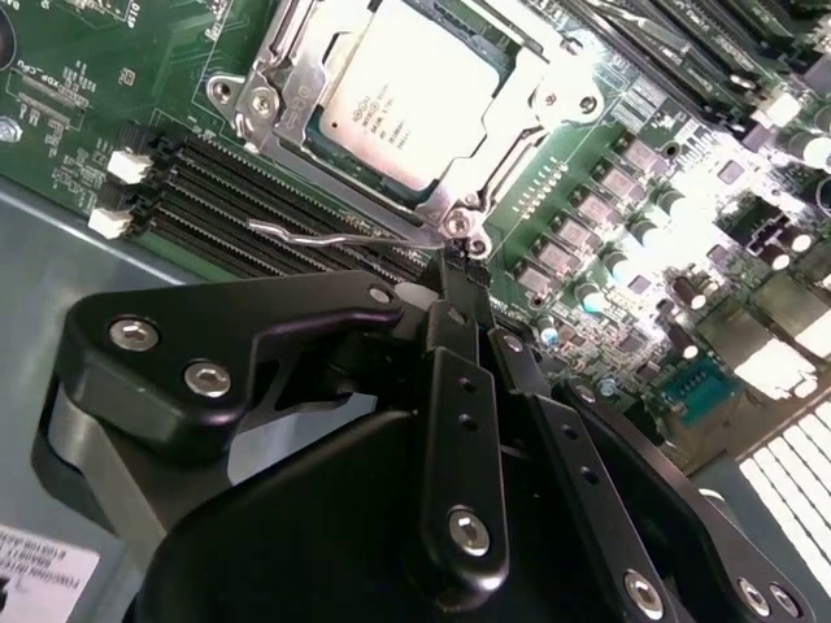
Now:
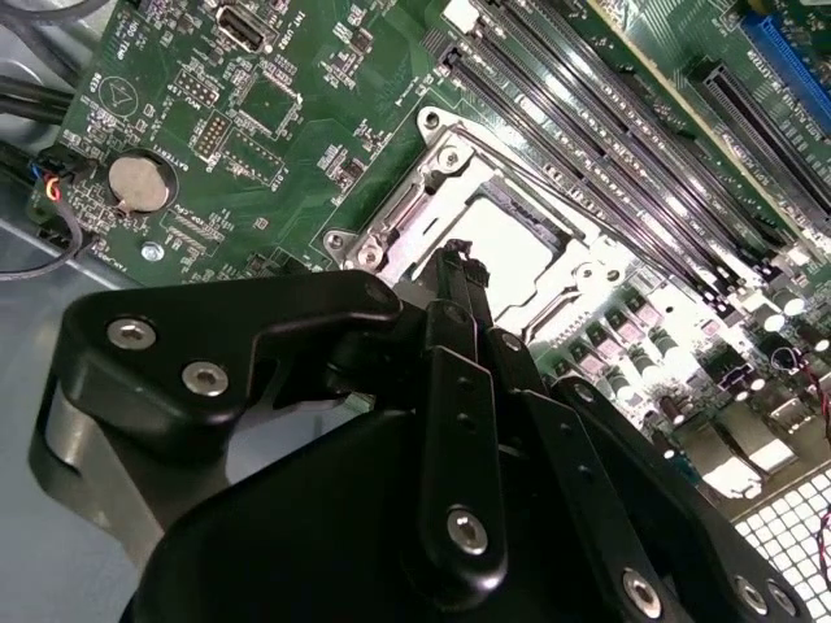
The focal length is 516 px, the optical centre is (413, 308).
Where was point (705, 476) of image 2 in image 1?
[740, 370]
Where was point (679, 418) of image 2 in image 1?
[700, 299]
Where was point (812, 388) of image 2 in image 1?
out of view
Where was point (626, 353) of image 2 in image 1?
[621, 219]
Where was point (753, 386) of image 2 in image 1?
[795, 245]
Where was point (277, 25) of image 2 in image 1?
out of view
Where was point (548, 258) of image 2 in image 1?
[494, 82]
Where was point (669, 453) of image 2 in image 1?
[691, 351]
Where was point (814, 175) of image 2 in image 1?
out of view
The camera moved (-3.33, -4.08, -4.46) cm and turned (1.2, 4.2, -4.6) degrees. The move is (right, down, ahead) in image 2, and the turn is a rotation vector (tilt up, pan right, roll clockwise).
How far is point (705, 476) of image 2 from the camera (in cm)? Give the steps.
Same point in image 1: (740, 370)
Lens distortion: small
With the camera's turn undone = (740, 370) rotated by (-1.2, -4.2, 4.6) degrees = (684, 402)
Parallax in y = 402 − 476 = -74 px
Pixels from centre = 402 − 308 = 94 px
Depth = (focal length × move down − pixels from centre × move ahead) ÷ parallax = (516 × (-4.08) − 94 × (-4.46)) ÷ (-74) = (-2105.28 − (-419.24)) ÷ (-74) = -1686.04 ÷ (-74) = 22.8 cm
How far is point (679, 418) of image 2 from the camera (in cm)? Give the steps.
Same point in image 1: (700, 299)
Lens distortion: small
With the camera's turn undone = (700, 299) rotated by (-1.2, -4.2, 4.6) degrees = (652, 331)
Parallax in y = 331 − 418 = -87 px
Pixels from centre = 331 − 308 = 23 px
Depth = (focal length × move down − pixels from centre × move ahead) ÷ parallax = (516 × (-4.08) − 23 × (-4.46)) ÷ (-87) = (-2105.28 − (-102.58)) ÷ (-87) = -2002.7 ÷ (-87) = 23.0 cm
